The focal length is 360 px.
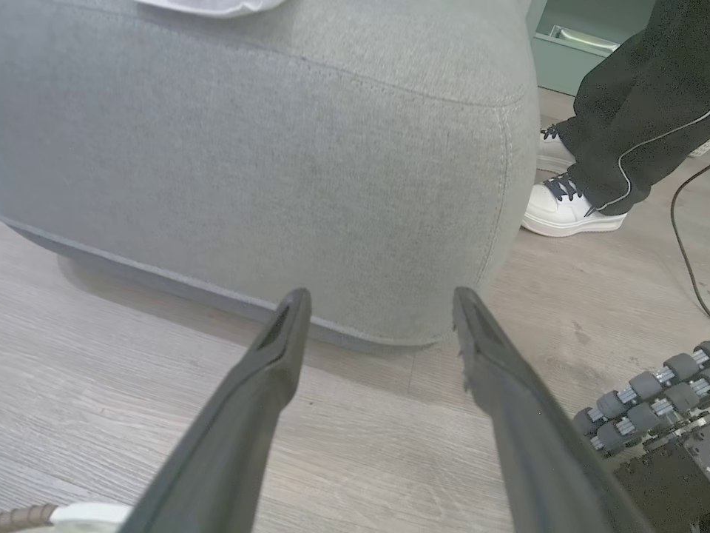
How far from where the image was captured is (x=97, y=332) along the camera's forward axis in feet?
1.471

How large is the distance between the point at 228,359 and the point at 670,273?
80.7cm

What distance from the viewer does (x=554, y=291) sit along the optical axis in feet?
1.907

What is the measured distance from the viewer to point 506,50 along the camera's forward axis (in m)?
0.255

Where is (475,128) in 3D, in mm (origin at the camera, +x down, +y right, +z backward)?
(-86, 75, -217)

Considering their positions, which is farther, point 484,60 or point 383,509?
point 383,509

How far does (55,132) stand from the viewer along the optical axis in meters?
0.282

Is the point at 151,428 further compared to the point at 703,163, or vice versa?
the point at 703,163

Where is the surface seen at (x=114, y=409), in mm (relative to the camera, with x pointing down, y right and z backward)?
(146, -245, -392)

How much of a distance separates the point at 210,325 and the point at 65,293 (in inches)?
7.40

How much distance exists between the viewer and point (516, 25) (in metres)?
0.305

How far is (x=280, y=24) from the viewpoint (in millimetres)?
219

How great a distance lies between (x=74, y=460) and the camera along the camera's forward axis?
1.174ft

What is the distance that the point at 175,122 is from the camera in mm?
245

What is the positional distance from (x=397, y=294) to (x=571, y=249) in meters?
0.540

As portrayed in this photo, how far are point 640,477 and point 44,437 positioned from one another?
1.792ft

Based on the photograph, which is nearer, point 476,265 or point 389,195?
point 389,195
